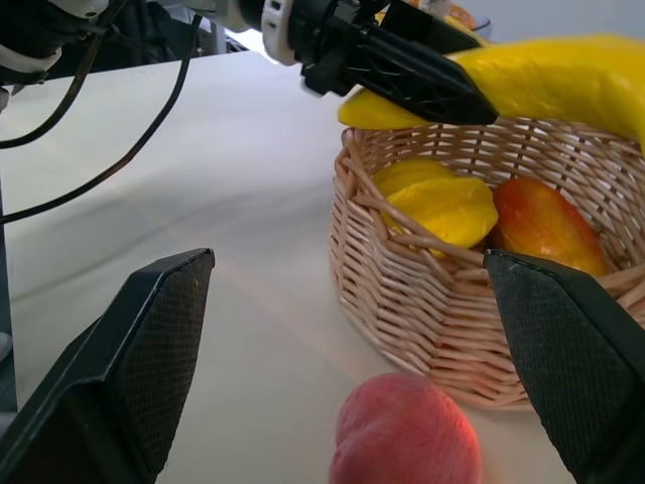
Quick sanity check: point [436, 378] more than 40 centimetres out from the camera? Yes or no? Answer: No
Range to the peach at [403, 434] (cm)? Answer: 15.5 centimetres
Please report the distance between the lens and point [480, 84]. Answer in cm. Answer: 16.2 centimetres
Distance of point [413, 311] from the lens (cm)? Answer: 19.0 centimetres
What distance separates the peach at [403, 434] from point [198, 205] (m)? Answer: 0.259 metres
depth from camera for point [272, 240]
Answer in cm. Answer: 31.4 centimetres
